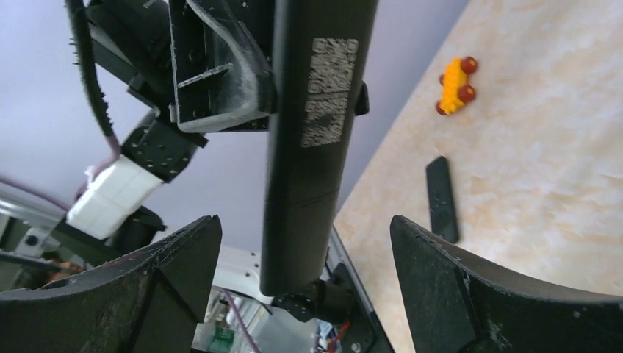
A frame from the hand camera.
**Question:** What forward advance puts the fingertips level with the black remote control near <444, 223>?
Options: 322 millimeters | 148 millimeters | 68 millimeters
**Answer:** 148 millimeters

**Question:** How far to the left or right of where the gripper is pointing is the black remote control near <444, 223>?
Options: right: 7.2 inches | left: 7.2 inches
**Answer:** right: 7.2 inches

